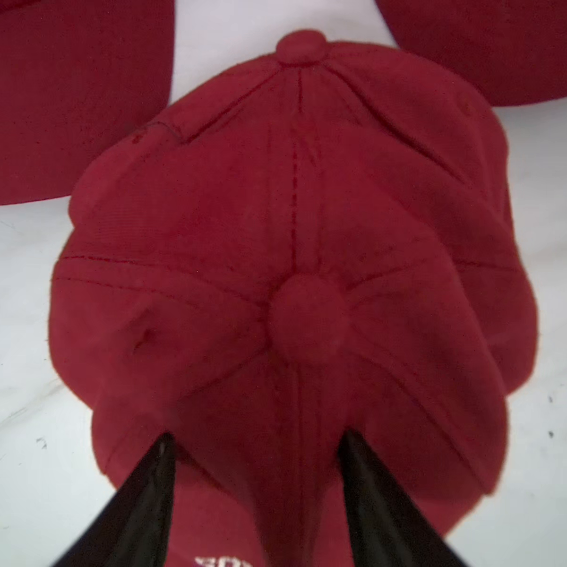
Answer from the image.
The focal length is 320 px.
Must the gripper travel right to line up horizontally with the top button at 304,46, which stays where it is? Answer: Yes
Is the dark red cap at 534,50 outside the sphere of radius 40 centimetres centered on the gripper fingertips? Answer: No
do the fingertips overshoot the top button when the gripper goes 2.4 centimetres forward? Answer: No
